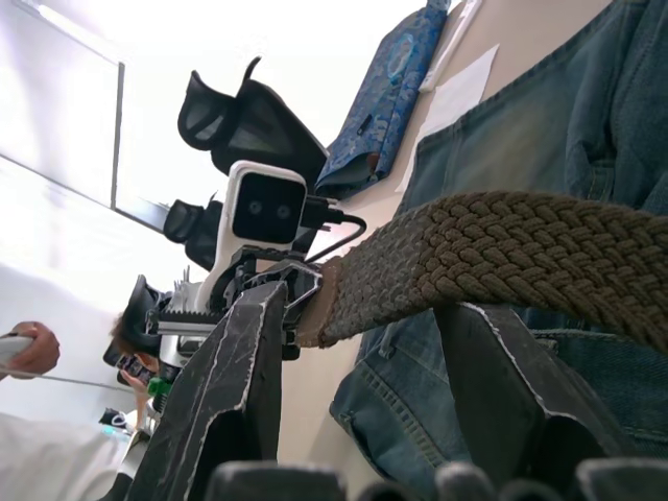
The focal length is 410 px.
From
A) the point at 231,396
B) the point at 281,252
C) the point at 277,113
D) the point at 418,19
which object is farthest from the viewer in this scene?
the point at 277,113

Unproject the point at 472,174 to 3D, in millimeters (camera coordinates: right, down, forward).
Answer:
(132, -74, 390)

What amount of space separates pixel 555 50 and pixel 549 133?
9.7cm

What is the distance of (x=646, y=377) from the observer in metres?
0.16

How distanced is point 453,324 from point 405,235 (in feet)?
0.07

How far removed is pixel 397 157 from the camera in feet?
1.97

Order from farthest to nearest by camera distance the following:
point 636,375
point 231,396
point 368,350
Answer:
point 368,350 → point 636,375 → point 231,396

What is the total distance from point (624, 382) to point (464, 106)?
38.8 centimetres

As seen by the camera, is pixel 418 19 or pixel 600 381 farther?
pixel 418 19

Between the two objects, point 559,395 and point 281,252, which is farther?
point 281,252

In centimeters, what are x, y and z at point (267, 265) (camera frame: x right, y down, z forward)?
(-3.6, 0.7, 22.1)

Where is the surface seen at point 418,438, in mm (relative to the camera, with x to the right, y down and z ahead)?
(55, 123, 269)

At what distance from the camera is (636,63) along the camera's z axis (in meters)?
0.26

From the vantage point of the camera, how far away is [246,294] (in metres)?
0.09

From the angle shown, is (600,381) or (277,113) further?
(277,113)

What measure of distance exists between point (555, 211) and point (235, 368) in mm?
64

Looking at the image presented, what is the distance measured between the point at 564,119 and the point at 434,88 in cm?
32.7

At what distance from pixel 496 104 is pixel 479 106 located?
0.99 inches

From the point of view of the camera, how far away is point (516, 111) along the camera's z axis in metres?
0.37

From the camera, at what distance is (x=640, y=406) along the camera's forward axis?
16.1cm

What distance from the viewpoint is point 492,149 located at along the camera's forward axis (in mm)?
379

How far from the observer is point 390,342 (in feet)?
1.14

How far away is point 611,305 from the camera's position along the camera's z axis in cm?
7.0
